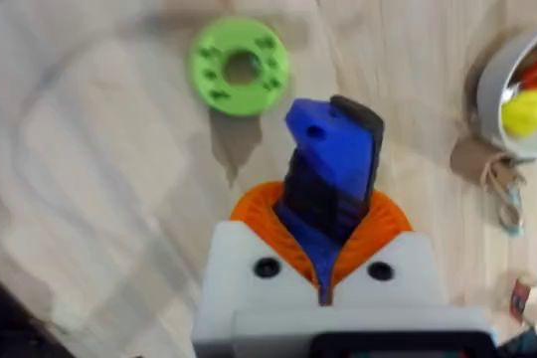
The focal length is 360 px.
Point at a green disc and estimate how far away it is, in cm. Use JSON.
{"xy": [236, 41], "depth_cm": 31.9}
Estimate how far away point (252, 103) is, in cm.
34.5
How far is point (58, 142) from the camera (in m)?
0.320
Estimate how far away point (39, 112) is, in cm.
30.7
